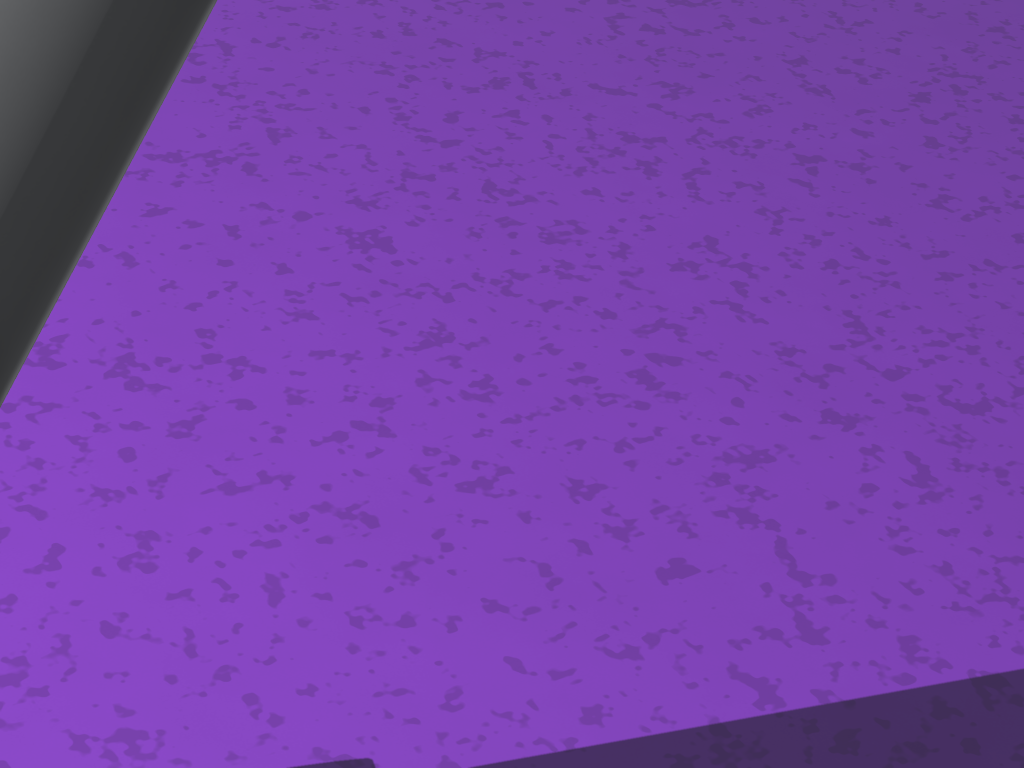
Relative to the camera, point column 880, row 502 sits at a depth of 79.6 centimeters.
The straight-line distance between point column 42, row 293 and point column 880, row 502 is 39.3 centimeters.
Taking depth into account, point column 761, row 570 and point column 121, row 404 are 22.8 centimeters apart.
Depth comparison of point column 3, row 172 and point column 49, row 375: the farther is point column 49, row 375.
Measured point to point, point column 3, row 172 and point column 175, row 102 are 56.5 centimeters apart.
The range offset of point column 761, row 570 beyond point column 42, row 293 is 27.9 centimeters.
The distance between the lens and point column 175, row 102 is 101.1 centimeters.
